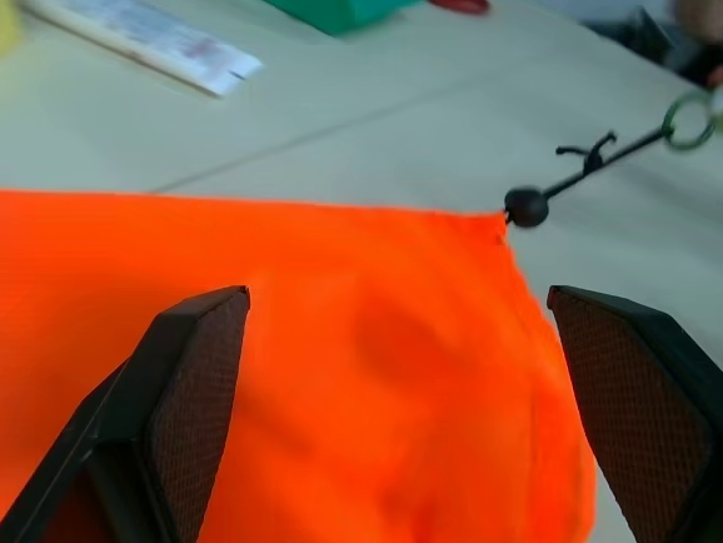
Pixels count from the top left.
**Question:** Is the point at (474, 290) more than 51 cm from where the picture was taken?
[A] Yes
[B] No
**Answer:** [B] No

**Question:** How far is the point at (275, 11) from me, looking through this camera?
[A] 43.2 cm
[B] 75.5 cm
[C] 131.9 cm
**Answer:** [A] 43.2 cm

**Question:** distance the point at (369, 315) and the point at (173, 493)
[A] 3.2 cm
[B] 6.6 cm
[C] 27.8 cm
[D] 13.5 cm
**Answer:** [D] 13.5 cm

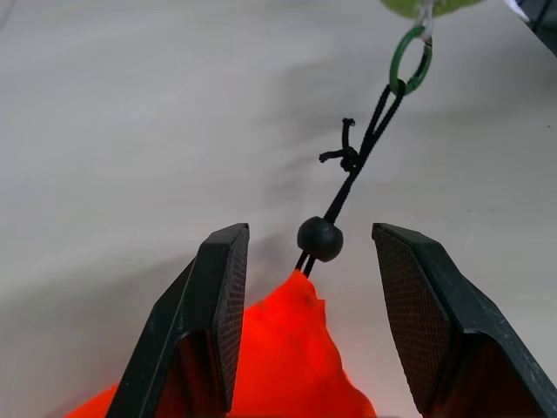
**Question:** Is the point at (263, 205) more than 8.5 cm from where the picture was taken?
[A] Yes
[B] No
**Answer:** [A] Yes

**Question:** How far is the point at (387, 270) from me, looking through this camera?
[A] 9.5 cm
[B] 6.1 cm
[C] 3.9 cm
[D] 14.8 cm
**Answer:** [A] 9.5 cm

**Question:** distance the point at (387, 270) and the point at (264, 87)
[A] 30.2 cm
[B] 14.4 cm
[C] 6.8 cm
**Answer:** [B] 14.4 cm

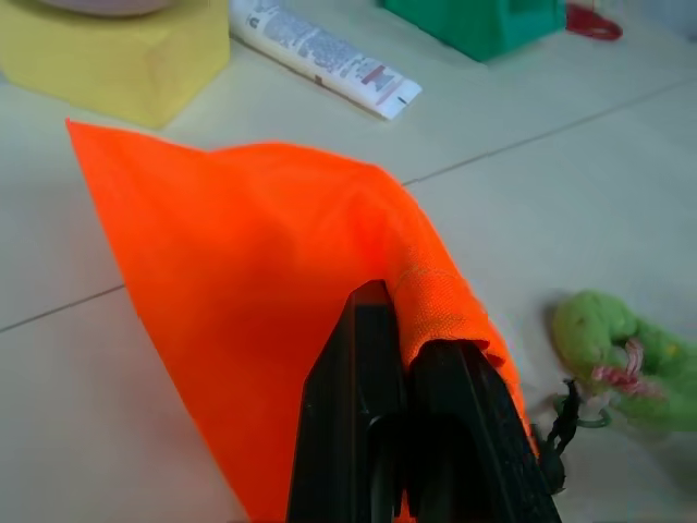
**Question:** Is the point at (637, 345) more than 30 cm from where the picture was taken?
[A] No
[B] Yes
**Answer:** [A] No

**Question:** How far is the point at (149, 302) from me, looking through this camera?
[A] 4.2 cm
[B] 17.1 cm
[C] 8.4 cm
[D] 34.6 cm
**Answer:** [B] 17.1 cm

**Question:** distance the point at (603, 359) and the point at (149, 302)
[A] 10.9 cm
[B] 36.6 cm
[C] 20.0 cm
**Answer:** [C] 20.0 cm

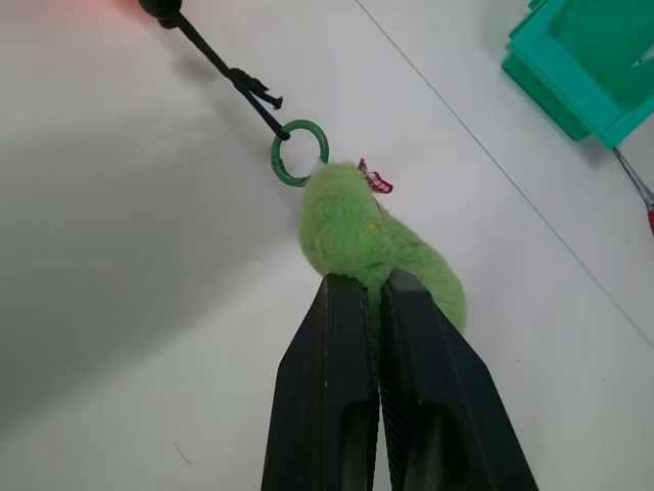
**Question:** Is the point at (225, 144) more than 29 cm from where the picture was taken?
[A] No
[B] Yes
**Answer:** [A] No

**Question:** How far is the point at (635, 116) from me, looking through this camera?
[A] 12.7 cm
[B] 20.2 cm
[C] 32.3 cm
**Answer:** [C] 32.3 cm

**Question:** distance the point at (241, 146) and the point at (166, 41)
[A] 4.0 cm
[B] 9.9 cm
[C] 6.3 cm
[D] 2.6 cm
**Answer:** [C] 6.3 cm

